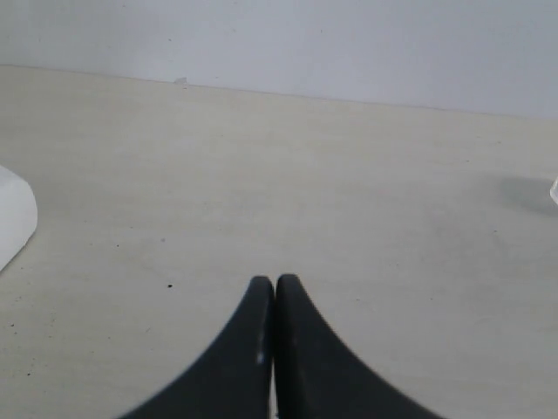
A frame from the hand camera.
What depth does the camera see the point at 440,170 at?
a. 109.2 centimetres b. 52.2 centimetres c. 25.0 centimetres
b
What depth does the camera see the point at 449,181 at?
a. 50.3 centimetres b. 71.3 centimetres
a
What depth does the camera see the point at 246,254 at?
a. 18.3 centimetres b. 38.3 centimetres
b
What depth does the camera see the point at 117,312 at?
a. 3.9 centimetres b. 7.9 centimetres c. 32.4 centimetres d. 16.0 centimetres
c
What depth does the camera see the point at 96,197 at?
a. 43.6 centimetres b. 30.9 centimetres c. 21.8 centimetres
a
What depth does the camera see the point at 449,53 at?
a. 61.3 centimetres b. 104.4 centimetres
a
